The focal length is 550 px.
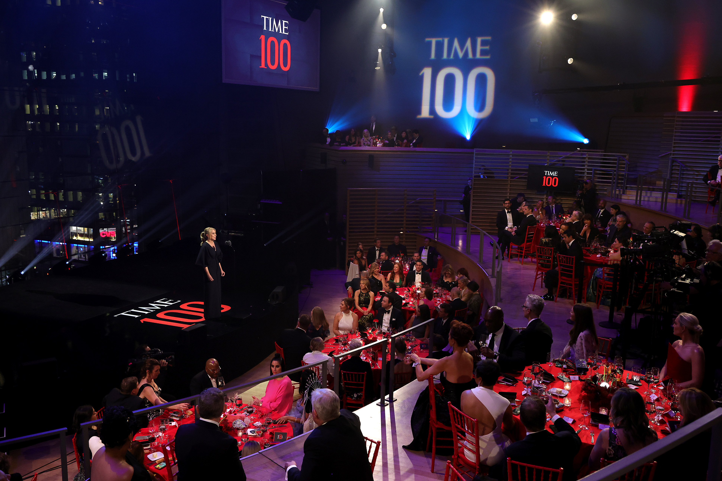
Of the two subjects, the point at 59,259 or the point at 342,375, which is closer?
the point at 342,375

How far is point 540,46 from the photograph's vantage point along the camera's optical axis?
685 inches

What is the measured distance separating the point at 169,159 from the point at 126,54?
10.3 feet

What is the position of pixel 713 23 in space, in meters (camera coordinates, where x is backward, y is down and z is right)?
(-14.32, -5.71, 9.26)

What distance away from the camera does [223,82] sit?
46.5ft

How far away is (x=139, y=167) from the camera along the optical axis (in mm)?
14696

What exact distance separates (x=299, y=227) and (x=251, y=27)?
18.1ft

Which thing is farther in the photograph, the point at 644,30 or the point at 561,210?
the point at 644,30

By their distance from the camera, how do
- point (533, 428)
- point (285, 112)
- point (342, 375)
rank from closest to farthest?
point (533, 428) → point (342, 375) → point (285, 112)

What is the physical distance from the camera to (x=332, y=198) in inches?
659

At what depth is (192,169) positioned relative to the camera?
658 inches

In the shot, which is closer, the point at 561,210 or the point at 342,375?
the point at 342,375

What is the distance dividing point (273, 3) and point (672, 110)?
11.5 meters

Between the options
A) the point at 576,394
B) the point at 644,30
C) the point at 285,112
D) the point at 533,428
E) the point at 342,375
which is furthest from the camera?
the point at 285,112

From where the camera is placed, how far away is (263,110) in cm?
1805

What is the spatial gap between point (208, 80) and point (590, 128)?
11.8 meters

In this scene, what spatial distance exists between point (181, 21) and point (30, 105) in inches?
201

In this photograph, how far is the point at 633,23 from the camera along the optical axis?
51.6 feet

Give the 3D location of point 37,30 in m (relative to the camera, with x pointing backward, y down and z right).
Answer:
(-11.76, -4.52, -6.95)

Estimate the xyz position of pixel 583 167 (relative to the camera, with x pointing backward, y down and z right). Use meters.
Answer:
(-15.01, -2.02, 6.14)

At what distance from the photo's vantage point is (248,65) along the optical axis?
1474 centimetres

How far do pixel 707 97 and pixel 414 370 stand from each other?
1315cm

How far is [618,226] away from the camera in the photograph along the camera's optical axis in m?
8.81
